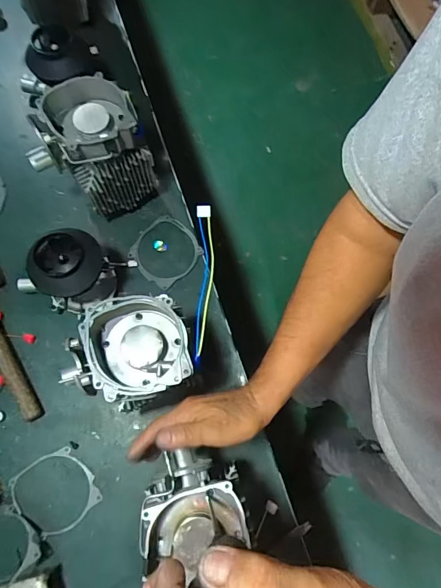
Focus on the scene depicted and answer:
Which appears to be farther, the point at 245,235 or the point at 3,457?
the point at 245,235

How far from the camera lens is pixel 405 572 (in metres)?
1.21

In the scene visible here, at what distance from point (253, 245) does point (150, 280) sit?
867 millimetres

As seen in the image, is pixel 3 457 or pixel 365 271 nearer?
pixel 365 271

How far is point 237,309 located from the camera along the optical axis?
1430mm

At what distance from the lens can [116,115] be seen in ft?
2.01

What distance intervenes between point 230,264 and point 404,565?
1.14 metres

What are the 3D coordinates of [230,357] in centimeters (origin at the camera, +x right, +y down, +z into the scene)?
(1.8, 10.9, 67.5)

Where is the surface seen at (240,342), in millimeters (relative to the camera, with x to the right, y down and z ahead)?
(72, 170, 1391)

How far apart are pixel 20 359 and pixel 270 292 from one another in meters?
0.96

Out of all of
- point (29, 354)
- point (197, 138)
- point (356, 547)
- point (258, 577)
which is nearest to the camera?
point (258, 577)

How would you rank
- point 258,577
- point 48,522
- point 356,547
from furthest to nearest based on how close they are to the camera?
point 356,547
point 48,522
point 258,577

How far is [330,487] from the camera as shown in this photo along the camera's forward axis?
124.4cm

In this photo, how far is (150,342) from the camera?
0.48 metres

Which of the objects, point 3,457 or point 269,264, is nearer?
point 3,457

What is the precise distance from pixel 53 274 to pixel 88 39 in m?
0.58

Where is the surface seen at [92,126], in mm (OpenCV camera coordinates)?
(-184, -239, 583)

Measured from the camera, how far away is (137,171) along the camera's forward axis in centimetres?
65.5

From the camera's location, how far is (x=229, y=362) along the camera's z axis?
67.2cm

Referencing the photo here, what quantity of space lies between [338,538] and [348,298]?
46.21 inches

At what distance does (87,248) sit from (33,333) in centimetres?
19.2

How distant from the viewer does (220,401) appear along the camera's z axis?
439mm

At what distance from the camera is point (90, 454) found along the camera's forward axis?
0.62 meters
